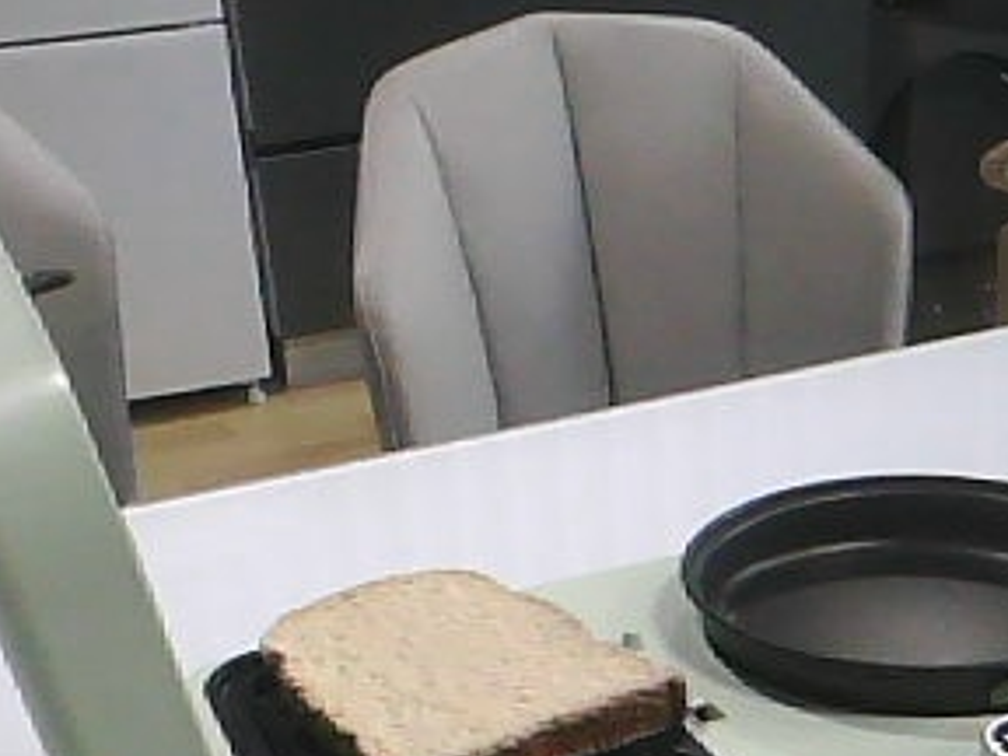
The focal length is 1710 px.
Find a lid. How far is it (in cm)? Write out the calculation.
Location: (5, 446)
Edge pixels: (5, 650), (147, 590)
Apparent size = sqrt((147 - 5)^2 + (650 - 590)^2) = 154 px
Real size: about 3.0 cm
Depth = focal length * real size / apparent size = 1710 * 3.0 / 154 = 33.3 cm
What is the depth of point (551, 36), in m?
1.479
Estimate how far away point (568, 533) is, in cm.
85.6
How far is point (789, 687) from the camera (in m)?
0.564
